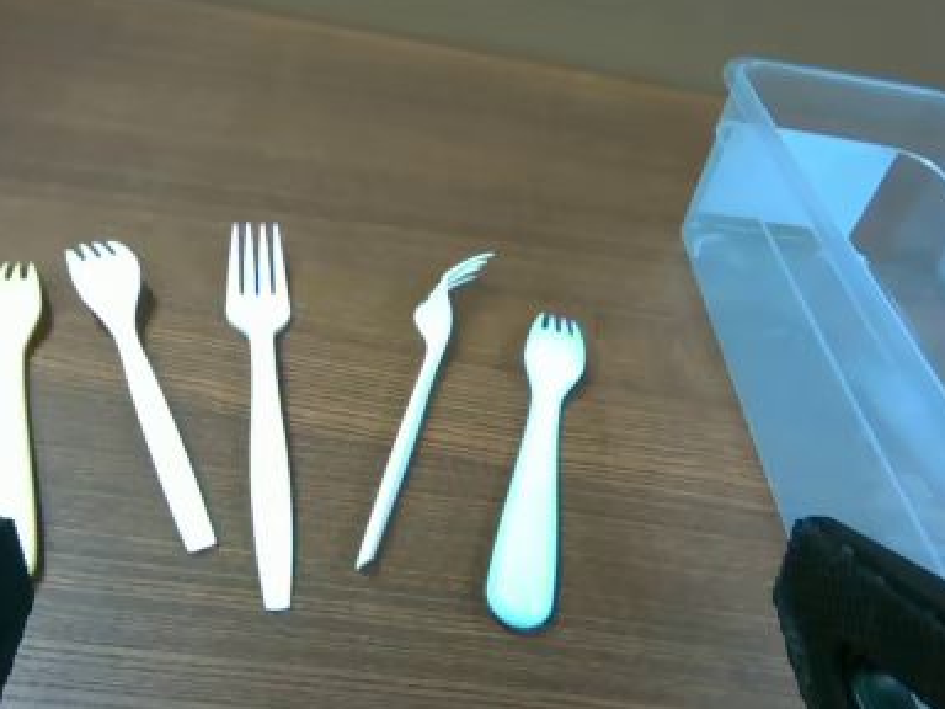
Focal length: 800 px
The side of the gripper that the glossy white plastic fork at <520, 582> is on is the right.
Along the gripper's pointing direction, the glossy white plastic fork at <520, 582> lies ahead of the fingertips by 11.8 cm.
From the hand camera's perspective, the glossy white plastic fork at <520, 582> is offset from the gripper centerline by 13.2 cm down.
